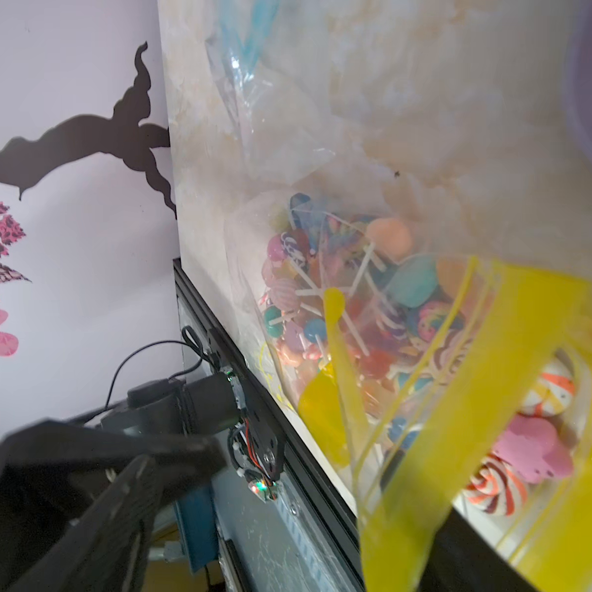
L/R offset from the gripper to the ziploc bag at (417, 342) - 2.7 inches to the right
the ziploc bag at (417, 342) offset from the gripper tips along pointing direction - 2.6 inches
